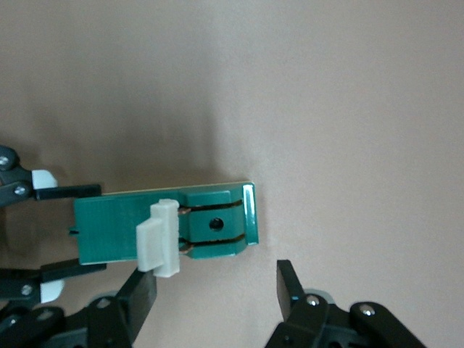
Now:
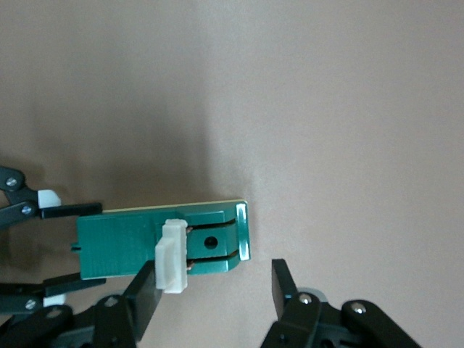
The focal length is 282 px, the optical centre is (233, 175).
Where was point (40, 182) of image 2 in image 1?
[36, 162]
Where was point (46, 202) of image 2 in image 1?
[41, 183]
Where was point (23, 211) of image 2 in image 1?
[16, 191]
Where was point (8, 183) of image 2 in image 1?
[0, 161]
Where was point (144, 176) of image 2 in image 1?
[145, 157]
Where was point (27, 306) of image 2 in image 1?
[23, 292]
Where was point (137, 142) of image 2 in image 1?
[137, 121]
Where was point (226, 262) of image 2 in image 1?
[232, 246]
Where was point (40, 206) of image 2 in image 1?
[35, 187]
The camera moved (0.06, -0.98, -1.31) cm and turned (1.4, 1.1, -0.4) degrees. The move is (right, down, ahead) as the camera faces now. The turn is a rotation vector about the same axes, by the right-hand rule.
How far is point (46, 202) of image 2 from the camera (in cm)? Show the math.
Match in image 1: (41, 183)
Lens distortion: small
With the camera's turn undone = (41, 183) rotated by (-1.4, -1.1, 0.4) degrees = (33, 189)
Parallax in x = 33 - 46 = -13 px
Pixels from centre = 33 - 233 = -200 px
Depth = (focal length * move right - pixels from centre * move ahead) / parallax = (282 * 0.06 - (-200) * (-1.31)) / (-13) = (16.92 - 262) / (-13) = -245.08 / (-13) = 18.9 cm
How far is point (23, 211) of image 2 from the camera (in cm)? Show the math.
Match in image 1: (16, 191)
Lens distortion: small
With the camera's turn undone = (16, 191) rotated by (-1.4, -1.1, 0.4) degrees = (7, 197)
Parallax in x = 7 - 23 = -16 px
Pixels from centre = 7 - 233 = -226 px
Depth = (focal length * move right - pixels from centre * move ahead) / parallax = (282 * 0.06 - (-226) * (-1.31)) / (-16) = (16.92 - 296.06) / (-16) = -279.14 / (-16) = 17.4 cm
